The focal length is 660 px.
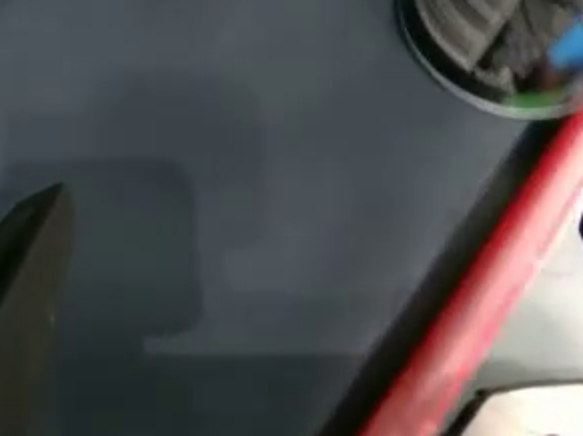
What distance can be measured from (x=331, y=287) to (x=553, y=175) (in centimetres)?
7.2

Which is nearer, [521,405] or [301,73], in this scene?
[301,73]

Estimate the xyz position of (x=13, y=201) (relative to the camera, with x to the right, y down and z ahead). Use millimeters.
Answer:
(-71, -4, 165)

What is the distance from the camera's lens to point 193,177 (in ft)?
0.560

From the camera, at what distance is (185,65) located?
18.2 centimetres

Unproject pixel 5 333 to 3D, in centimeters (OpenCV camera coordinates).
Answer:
(-4.1, 1.6, 9.1)

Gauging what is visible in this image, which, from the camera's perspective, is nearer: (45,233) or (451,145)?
(45,233)

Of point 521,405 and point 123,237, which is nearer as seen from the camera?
point 123,237

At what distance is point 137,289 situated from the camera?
0.160 m

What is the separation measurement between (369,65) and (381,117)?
0.017 meters

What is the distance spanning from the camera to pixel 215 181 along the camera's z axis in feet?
0.560

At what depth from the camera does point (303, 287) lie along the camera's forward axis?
0.163 metres

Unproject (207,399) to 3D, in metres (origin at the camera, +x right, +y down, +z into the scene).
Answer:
(-0.020, 0.043, 0.152)

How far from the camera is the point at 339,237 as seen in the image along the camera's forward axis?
0.551 feet

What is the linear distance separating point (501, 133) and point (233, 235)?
0.080 meters

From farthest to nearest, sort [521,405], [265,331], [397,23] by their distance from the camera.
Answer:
[521,405], [397,23], [265,331]

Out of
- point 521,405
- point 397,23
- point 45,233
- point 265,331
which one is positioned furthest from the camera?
point 521,405

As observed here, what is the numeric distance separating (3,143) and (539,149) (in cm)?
14.6

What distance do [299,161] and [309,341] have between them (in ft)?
0.157

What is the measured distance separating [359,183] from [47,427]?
0.317ft

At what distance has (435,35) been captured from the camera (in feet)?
0.584

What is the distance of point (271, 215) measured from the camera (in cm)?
16.9

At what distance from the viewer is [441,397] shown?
0.539 ft
